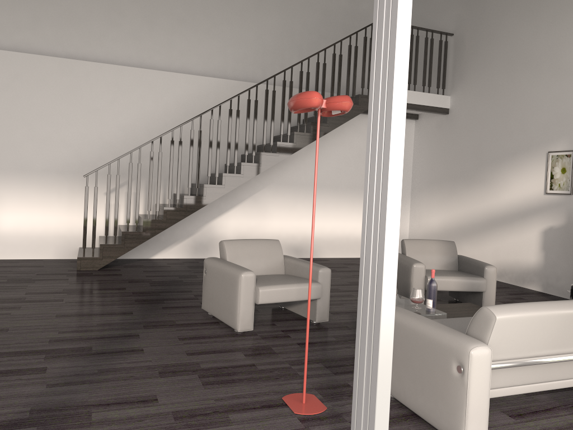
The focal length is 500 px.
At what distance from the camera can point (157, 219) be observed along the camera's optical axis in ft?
22.9

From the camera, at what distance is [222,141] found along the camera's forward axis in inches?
327

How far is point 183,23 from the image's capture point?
8976 mm

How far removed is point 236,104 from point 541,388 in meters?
6.58

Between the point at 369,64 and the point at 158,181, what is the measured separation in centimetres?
389

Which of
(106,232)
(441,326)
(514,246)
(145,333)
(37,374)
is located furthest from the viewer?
(514,246)

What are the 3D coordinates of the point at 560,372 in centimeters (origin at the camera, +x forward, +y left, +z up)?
(278, -154, -99)

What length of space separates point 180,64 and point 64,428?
7.45 metres

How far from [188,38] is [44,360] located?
22.7ft

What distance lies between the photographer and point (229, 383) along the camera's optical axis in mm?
3144

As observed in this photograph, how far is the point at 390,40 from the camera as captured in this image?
1.66 meters

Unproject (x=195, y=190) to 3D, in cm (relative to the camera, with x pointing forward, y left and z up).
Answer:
(775, 142, 9)

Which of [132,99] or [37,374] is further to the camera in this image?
[132,99]

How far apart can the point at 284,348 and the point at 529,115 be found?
17.5 ft

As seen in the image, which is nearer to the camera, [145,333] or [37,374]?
[37,374]

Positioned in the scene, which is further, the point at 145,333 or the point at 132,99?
the point at 132,99

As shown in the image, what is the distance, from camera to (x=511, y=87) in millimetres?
7437

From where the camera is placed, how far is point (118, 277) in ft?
20.6

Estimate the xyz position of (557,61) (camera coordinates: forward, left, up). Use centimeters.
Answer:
(672, -367, 182)

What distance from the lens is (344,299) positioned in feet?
18.8

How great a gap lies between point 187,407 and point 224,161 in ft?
19.2

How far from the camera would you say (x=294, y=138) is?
303 inches

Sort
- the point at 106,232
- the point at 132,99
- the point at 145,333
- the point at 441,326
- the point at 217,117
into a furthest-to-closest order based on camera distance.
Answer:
the point at 217,117
the point at 132,99
the point at 106,232
the point at 145,333
the point at 441,326
